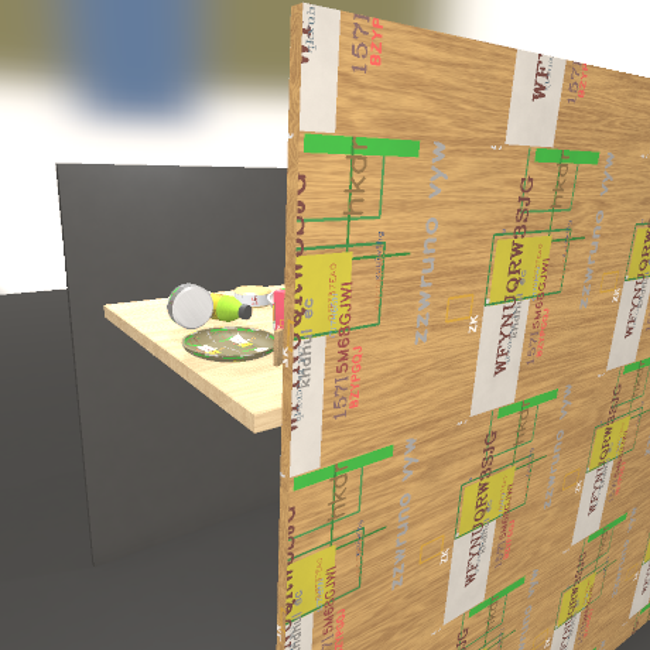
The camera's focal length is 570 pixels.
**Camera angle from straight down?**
74 deg

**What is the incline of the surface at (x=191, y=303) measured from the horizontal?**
90 deg

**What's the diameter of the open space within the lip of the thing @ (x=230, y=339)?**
157 millimeters

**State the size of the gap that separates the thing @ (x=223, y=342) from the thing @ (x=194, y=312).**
71 millimeters

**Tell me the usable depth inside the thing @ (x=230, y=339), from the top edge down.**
19 millimeters

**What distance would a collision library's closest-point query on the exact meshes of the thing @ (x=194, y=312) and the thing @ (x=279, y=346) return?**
239 millimeters

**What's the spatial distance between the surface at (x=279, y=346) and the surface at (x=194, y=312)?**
256 millimeters

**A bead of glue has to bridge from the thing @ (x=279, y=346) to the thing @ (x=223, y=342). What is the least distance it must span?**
14 millimeters

